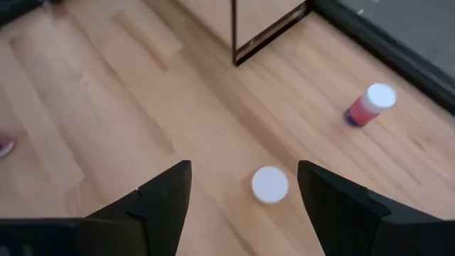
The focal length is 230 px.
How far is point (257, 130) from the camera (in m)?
0.39
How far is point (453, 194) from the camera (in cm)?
33.8
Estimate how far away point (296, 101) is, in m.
0.40
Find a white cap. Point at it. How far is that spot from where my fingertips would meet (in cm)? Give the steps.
Where the fingertips would meet: pixel (247, 168), depth ≈ 10.9 cm
White cap: pixel (269, 182), depth ≈ 29.1 cm
Ahead = object depth - fingertip depth = 29.1 - 10.9 = 18.2 cm
Right of the fingertips ≈ 4.4 cm
Down from the fingertips ≈ 4.9 cm
Total distance = √(ahead² + right² + down²) = √(18.2² + 4.4² + 4.9²) = 19.4 cm
